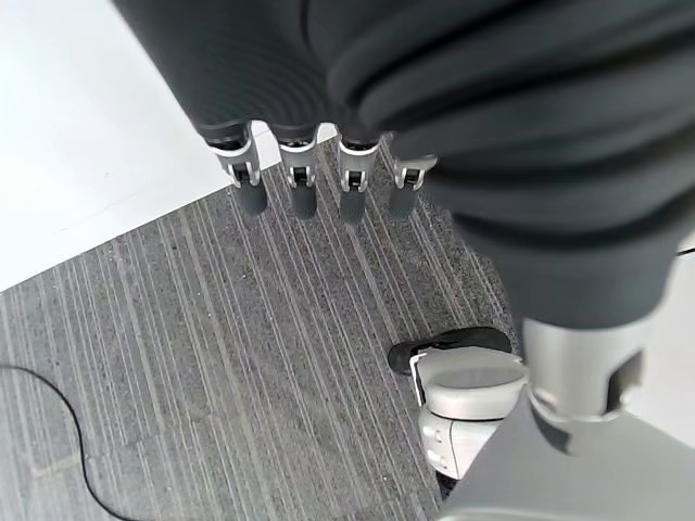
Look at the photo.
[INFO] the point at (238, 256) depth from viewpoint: 0.684 m
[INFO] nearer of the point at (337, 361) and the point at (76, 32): The point at (76, 32)
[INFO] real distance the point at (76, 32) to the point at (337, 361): 0.559 m
